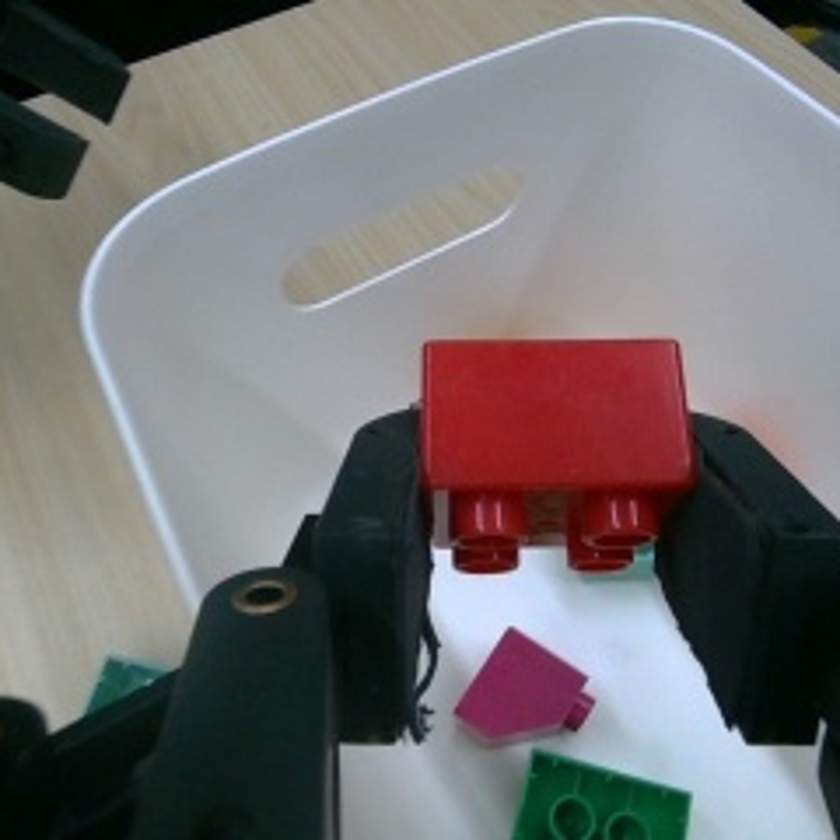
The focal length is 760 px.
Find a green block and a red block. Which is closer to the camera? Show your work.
Green block: at (589, 803), depth ≈ 22.0 cm
Red block: at (558, 453), depth ≈ 8.8 cm
Depths: 8.8 < 22.0
Closer: red block
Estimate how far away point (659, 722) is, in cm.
25.3
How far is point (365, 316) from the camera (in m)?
0.248
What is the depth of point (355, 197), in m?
0.207
